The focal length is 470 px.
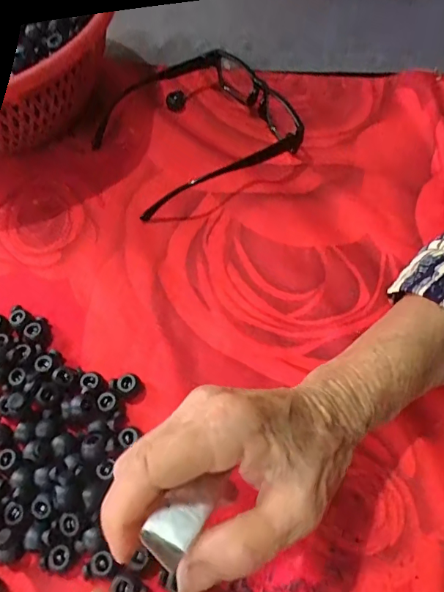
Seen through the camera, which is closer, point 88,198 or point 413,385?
point 413,385

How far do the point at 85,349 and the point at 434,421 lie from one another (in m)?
0.224

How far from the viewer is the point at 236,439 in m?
0.183

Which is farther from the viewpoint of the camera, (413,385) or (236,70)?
(236,70)

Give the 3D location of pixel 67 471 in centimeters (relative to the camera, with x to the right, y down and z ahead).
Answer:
(-8.6, 9.7, 25.9)

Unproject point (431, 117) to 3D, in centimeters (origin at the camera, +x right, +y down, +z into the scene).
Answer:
(17.2, -14.6, 38.4)

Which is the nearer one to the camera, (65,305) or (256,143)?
(65,305)

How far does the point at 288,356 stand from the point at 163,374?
0.269 feet

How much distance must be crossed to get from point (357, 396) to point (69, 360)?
0.189 metres

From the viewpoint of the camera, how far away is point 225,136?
0.401 m

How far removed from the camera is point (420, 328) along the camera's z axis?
9.64 inches

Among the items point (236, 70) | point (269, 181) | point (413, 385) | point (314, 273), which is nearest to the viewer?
point (413, 385)

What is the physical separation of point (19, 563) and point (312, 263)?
0.254m

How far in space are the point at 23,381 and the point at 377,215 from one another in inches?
10.65

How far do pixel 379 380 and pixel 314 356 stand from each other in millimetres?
73

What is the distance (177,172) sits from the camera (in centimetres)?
38.6

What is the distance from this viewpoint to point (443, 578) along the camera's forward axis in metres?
0.230

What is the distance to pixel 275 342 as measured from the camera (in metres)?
0.309

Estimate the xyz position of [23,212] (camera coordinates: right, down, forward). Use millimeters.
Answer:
(-161, -67, 379)

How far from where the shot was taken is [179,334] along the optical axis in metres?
0.316

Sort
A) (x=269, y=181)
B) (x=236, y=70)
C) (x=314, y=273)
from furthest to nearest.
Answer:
(x=236, y=70) → (x=269, y=181) → (x=314, y=273)

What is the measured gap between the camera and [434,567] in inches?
9.17

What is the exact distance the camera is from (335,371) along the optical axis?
24.4cm
